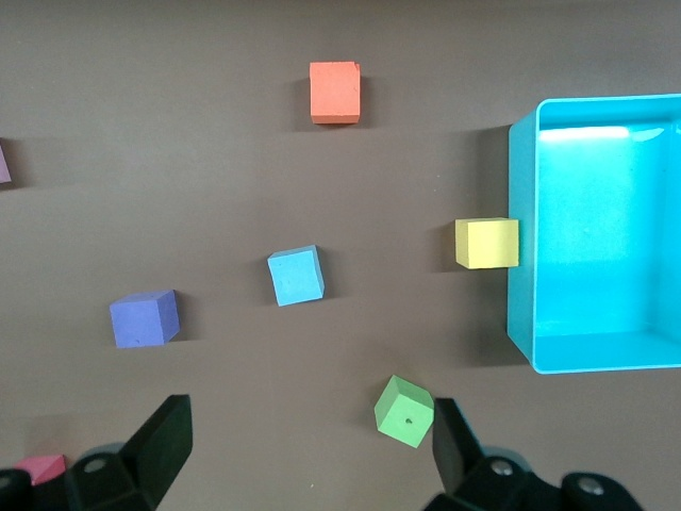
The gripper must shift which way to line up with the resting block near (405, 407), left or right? right
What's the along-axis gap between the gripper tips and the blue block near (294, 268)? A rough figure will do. 36 centimeters
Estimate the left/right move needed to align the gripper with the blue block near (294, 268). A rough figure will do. left 5 centimeters
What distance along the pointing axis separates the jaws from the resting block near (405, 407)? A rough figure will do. 36 centimeters
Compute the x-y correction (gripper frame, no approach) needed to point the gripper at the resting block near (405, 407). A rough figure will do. right 10 centimeters, down 18 centimeters
